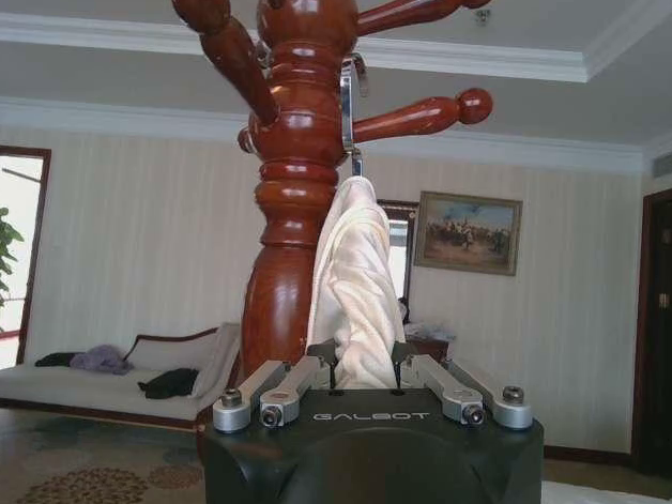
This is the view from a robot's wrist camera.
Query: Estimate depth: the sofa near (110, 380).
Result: 282 centimeters
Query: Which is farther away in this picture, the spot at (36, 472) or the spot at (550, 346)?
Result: The spot at (550, 346)
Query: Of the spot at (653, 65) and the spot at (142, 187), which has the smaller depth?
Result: The spot at (653, 65)
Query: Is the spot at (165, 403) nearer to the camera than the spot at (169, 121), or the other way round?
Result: The spot at (165, 403)
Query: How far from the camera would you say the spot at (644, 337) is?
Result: 320 centimeters
